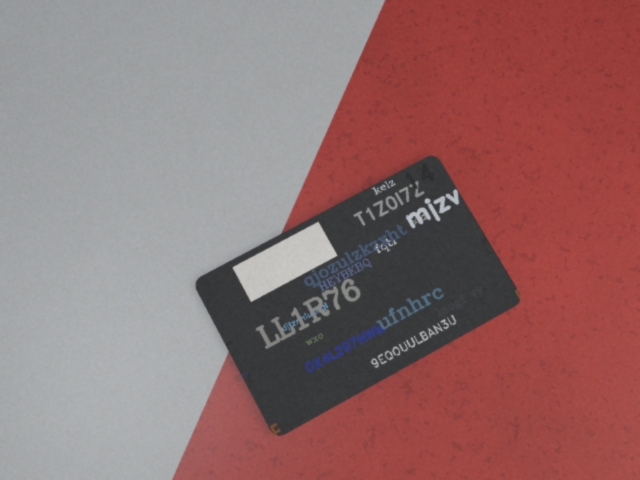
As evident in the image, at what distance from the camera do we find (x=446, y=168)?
0.310 metres

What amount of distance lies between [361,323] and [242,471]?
0.056m

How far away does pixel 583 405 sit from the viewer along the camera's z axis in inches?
11.59

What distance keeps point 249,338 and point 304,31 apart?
3.98 inches

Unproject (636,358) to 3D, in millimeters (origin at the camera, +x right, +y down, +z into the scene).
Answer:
(96, 36, 298)

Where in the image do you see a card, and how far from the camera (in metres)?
[356,294], 0.300 metres

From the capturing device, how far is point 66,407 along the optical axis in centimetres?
29.2

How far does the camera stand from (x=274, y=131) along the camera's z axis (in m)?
0.312

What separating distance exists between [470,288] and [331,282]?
0.042m

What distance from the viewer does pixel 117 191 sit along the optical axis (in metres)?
0.307

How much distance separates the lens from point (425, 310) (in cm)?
29.9

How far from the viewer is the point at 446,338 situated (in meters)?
0.297

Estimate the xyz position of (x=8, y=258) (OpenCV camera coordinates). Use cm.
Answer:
(-9.5, 0.6, 30.2)

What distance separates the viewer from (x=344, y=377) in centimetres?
29.4

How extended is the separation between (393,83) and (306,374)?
3.82 inches
